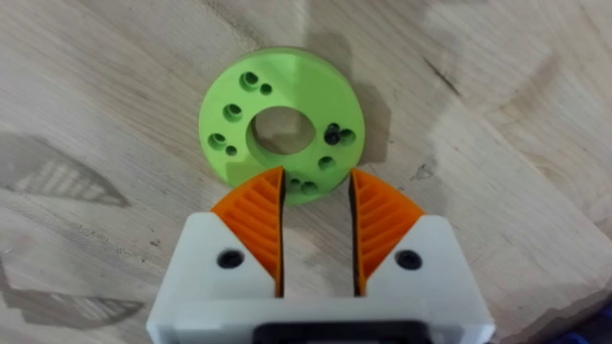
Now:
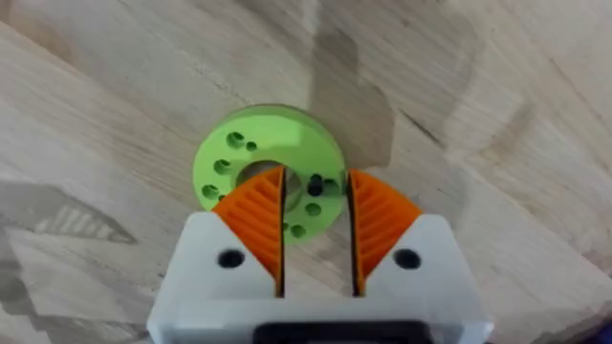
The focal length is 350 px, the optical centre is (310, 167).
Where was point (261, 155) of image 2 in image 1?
[276, 101]
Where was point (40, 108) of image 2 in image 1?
[28, 42]
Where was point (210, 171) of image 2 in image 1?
[219, 116]
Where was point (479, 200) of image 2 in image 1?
[496, 161]
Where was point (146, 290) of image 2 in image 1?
[136, 261]
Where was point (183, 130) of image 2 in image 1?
[188, 74]
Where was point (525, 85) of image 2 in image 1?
[553, 34]
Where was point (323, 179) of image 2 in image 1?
[340, 129]
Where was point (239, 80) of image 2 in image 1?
[254, 17]
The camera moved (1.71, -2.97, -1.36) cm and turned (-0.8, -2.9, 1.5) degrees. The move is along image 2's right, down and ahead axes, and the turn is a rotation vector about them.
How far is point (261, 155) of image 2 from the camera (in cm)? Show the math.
Match in image 1: (276, 101)
Lens distortion: small
Corrected for the turn = (276, 101) rotated by (0.8, 2.9, -1.5) degrees = (292, 97)
Parallax in y = 97 - 155 = -58 px
Pixels from centre = 97 - 167 = -70 px
Depth = (focal length × move down - pixels from centre × move ahead) / parallax = (350 × (-2.97) - (-70) × (-1.36)) / (-58) = (-1039.5 - 95.2) / (-58) = -1134.7 / (-58) = 19.6 cm
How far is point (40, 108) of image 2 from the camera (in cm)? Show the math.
Match in image 1: (28, 42)
Lens distortion: small
Corrected for the turn = (28, 42) rotated by (0.8, 2.9, -1.5) degrees = (52, 48)
Parallax in y = 48 - 108 = -60 px
Pixels from centre = 48 - 167 = -119 px
Depth = (focal length × move down - pixels from centre × move ahead) / parallax = (350 × (-2.97) - (-119) × (-1.36)) / (-60) = (-1039.5 - 161.84) / (-60) = -1201.34 / (-60) = 20.0 cm
